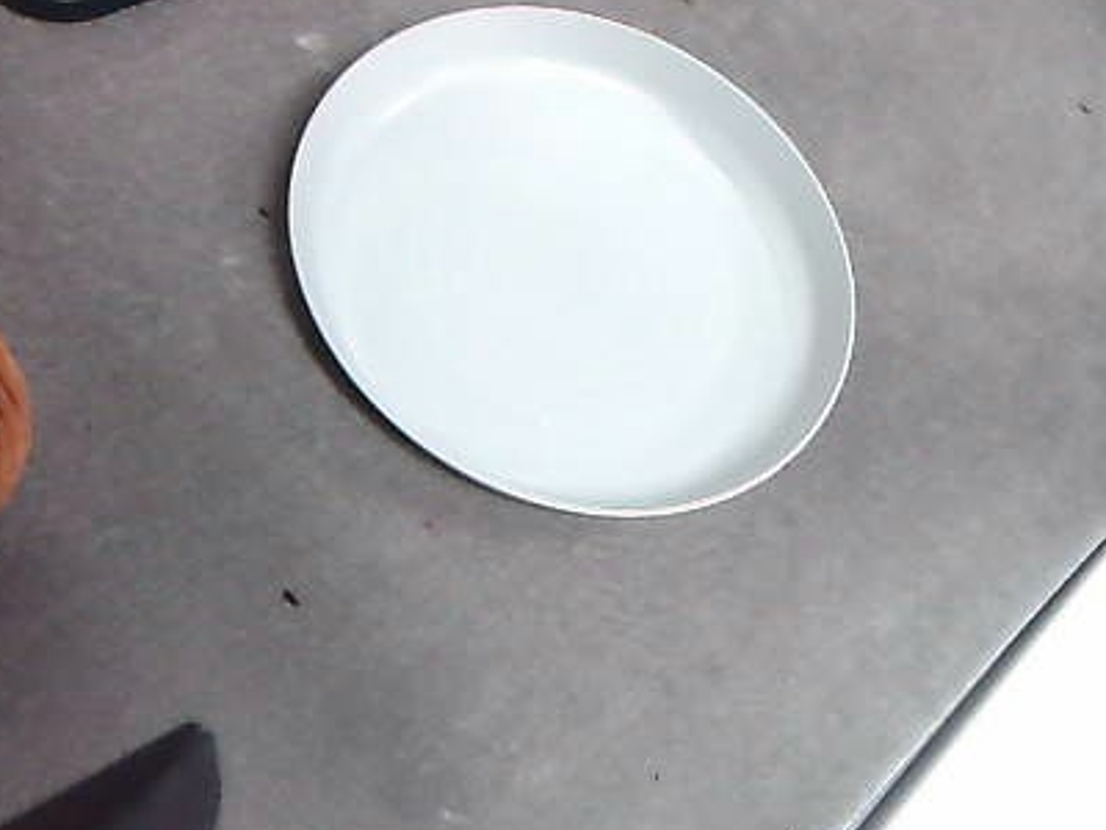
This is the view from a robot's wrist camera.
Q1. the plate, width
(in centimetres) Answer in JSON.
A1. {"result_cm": 19.0}

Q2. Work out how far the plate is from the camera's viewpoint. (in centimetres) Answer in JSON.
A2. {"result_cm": 41.6}

